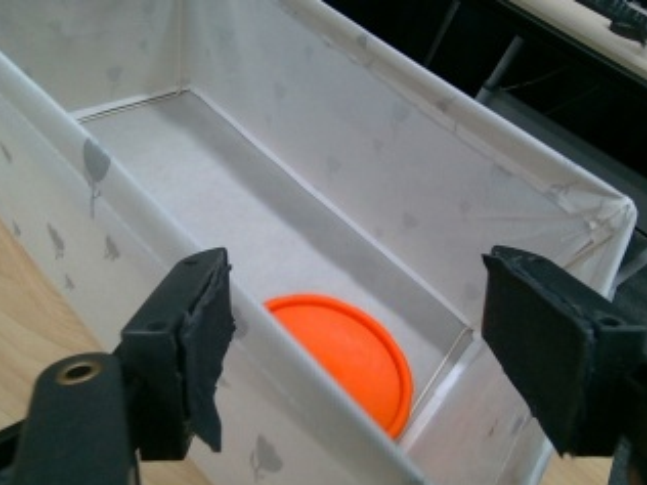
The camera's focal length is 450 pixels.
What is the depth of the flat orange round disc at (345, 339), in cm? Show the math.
True span ≈ 12.8 cm
Opposite edges: (303, 295), (411, 407)
Span in pixels = √((411 − 303)² + (407 − 295)²) = 156 px
Distance from the camera = focal length × true span / span in pixels = 450 × 12.8 / 156 = 36.9 cm
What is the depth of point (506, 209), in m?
0.378
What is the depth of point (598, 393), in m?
0.068
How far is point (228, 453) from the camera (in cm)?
24.4
